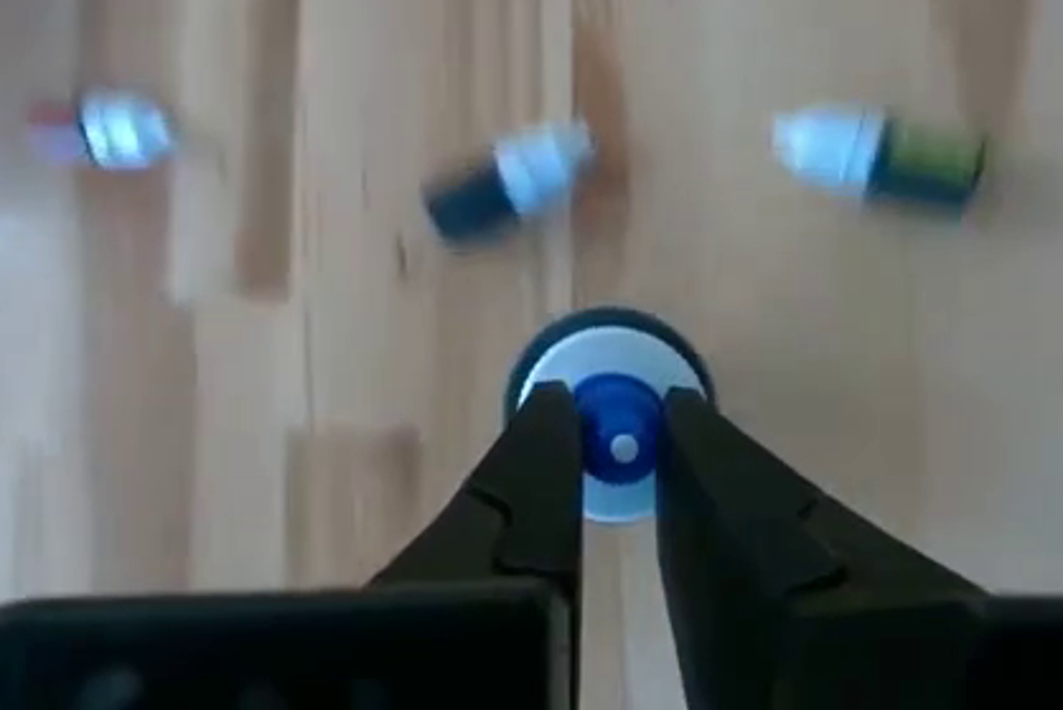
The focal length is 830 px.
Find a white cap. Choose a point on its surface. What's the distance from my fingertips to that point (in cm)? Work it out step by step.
Where the fingertips would meet: at (636, 434), depth: about 11.0 cm
White cap: at (827, 138), depth: about 20.0 cm
Forward = object depth - fingertip depth = 20.0 - 11.0 = 9.0 cm
Right of the fingertips: about 5.5 cm
Down from the fingertips: about -5.6 cm
Distance = sqrt(forward^2 + right^2 + down^2) = sqrt(9.0^2 + 5.5^2 + (-5.6)^2) = 11.9 cm
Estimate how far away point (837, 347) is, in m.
0.209
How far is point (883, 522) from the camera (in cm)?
20.3
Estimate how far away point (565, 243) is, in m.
0.229
